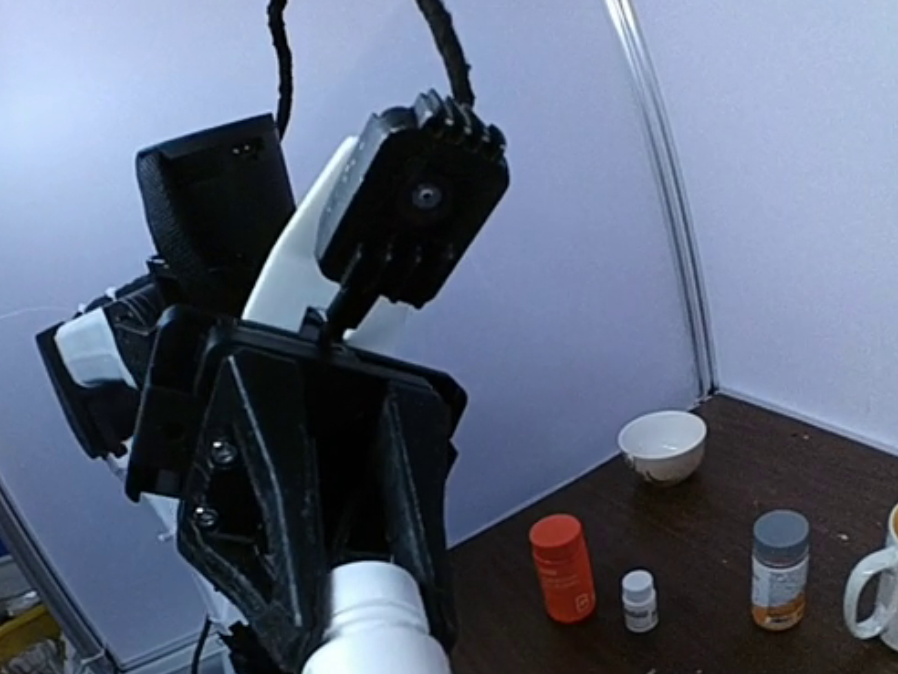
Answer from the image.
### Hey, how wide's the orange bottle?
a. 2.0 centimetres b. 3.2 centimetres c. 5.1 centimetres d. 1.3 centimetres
c.

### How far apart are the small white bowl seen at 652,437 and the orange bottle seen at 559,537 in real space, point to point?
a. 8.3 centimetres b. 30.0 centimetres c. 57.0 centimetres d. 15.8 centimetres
b.

